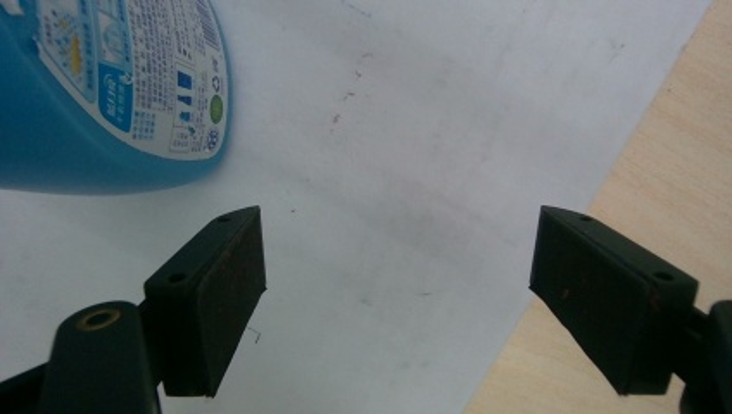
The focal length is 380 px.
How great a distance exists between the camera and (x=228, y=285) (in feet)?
0.255

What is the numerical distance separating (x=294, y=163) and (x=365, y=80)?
0.047m

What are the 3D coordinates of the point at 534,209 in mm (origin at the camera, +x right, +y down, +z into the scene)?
(75, 1, 165)

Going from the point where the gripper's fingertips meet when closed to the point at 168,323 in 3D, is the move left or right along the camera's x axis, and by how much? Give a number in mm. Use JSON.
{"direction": "left", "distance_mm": 43}

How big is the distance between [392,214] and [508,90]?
73 millimetres

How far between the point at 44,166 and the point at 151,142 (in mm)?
27

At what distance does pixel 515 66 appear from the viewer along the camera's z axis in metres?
0.159

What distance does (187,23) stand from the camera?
0.123 meters

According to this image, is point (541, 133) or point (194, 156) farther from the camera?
point (541, 133)

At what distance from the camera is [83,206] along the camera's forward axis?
0.169 meters

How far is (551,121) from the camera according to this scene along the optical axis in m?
0.161

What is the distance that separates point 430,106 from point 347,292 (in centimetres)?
9.0

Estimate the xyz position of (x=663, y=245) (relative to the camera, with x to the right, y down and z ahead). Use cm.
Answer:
(15.1, 2.0, 18.9)

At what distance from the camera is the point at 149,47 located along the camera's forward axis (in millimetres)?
102

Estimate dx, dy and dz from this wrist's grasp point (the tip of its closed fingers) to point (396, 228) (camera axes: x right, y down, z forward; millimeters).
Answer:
(5, 3, 55)

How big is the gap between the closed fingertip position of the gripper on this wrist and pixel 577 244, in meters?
0.048

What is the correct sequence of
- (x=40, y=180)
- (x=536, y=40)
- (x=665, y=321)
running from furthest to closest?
1. (x=536, y=40)
2. (x=40, y=180)
3. (x=665, y=321)

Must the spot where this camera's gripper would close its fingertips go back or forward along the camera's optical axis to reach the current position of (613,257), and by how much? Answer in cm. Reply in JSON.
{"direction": "back", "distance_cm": 3.9}

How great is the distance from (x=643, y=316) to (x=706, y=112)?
0.178 metres

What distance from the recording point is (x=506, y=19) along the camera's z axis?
0.157m

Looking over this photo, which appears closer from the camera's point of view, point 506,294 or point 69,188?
point 69,188

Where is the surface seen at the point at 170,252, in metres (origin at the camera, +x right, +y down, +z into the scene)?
(-0.089, 0.021, 0.171)

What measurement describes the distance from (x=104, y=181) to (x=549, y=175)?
16.4 cm

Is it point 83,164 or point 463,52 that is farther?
point 463,52

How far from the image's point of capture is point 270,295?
172mm

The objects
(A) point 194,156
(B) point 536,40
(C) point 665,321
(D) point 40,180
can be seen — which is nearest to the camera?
(C) point 665,321

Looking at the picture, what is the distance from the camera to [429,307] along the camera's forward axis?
171mm
